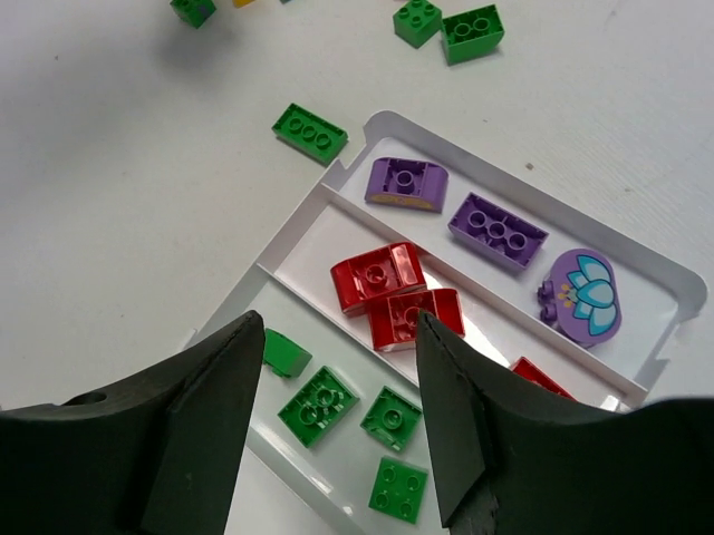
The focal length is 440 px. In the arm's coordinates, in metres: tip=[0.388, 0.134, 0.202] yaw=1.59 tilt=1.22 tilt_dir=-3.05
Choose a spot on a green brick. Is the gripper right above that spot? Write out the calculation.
Green brick: pixel (298, 127)
Going straight down, the gripper lands at: (392, 376)
Offset right in the picture ≈ -0.079 m
Offset up in the picture ≈ 0.217 m
Picture right, in the arm's axes = (cos(yaw), sin(yaw)) = (cos(1.59), sin(1.59)) = (-0.019, 1.000)
Picture up, in the arm's axes = (-sin(yaw), cos(yaw)) = (-1.000, -0.019)
Move = offset right × picture right + offset up × picture up = -0.079 × (-0.019, 1.000) + 0.217 × (-1.000, -0.019) = (-0.215, -0.083) m
Goal = tip + move = (0.388, 0.134) + (-0.215, -0.083) = (0.173, 0.051) m
Distance to move = √((-0.215)² + (-0.083)²) = 0.230 m
Lined up (within 0.02 m)? 0.230 ≥ 0.02, so no
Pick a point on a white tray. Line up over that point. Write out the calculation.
White tray: pixel (333, 227)
Going straight down, the gripper lands at: (392, 376)
Offset right in the picture ≈ -0.047 m
Offset up in the picture ≈ 0.120 m
Picture right, in the arm's axes = (cos(yaw), sin(yaw)) = (cos(1.59), sin(1.59)) = (-0.019, 1.000)
Picture up, in the arm's axes = (-sin(yaw), cos(yaw)) = (-1.000, -0.019)
Move = offset right × picture right + offset up × picture up = -0.047 × (-0.019, 1.000) + 0.120 × (-1.000, -0.019) = (-0.119, -0.049) m
Goal = tip + move = (0.388, 0.134) + (-0.119, -0.049) = (0.269, 0.085) m
Distance to move = √((-0.119)² + (-0.049)²) = 0.129 m
Lined up already (within 0.02 m)? 0.129 ≥ 0.02, so no
